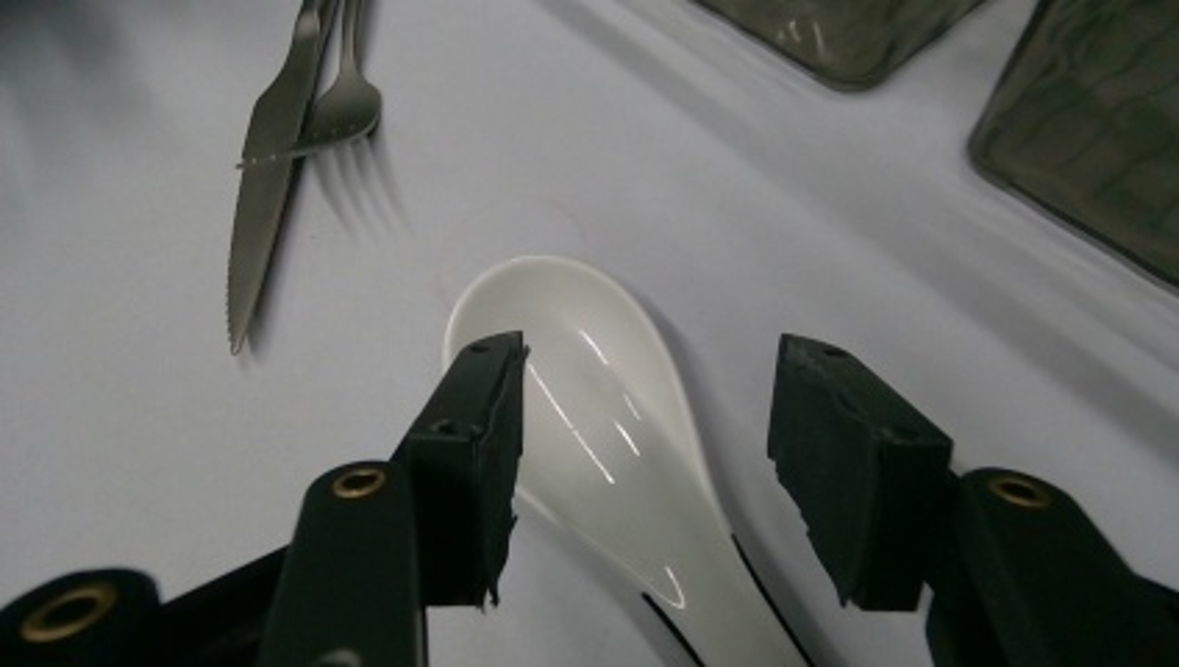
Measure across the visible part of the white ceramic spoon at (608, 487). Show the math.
Real span ≈ 3.3 cm
Endpoints: (552, 519), (695, 439)
Apparent span = √((695 - 552)² + (519 - 439)²) = 164 px
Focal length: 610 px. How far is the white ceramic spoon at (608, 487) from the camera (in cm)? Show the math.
Depth = focal length × real span / apparent span = 610 × 3.3 / 164 = 12.3 cm
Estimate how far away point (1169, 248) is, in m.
0.113
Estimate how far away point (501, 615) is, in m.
0.115
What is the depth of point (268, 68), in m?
0.205
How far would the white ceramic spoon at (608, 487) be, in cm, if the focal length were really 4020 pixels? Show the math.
Depth = focal length × real span / apparent span = 4020 × 3.3 / 164 = 80.9 cm
